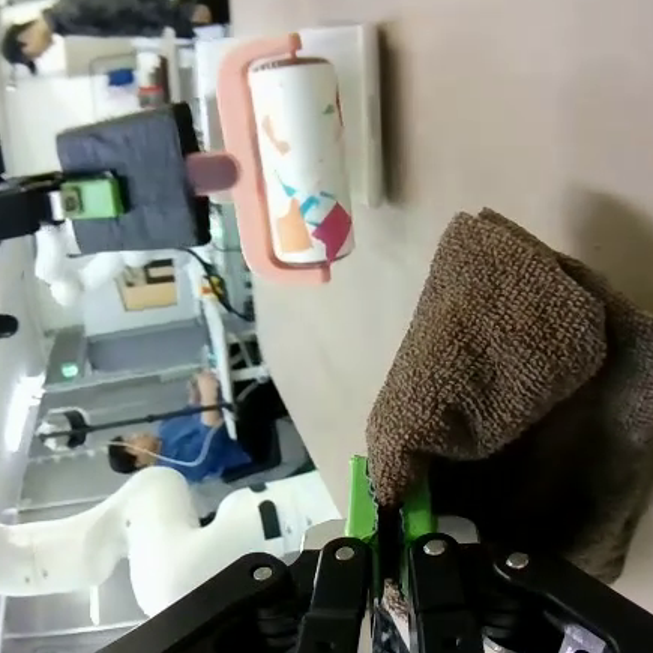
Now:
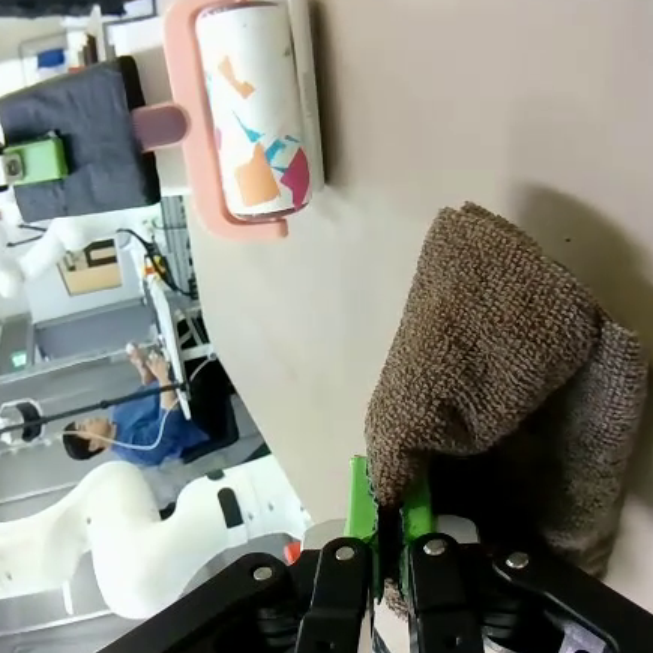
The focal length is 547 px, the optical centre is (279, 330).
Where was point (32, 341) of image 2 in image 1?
[84, 354]
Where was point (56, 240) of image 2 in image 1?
[116, 255]
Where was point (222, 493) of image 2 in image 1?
[263, 505]
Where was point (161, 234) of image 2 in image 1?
[220, 256]
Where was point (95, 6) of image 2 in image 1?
[167, 28]
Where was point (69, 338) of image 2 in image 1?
[121, 353]
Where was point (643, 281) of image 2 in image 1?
out of view
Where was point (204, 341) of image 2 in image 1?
[256, 363]
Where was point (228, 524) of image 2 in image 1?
[267, 536]
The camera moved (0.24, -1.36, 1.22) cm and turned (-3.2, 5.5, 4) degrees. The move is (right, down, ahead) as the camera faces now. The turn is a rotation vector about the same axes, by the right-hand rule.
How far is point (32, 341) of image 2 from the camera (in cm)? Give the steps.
Match in image 1: (84, 354)
Lens distortion: too large to triangulate
Estimated depth ≈ 526.9 cm
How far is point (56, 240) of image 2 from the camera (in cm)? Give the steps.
Match in image 1: (116, 255)
Lens distortion: too large to triangulate
Estimated depth ≈ 187.6 cm
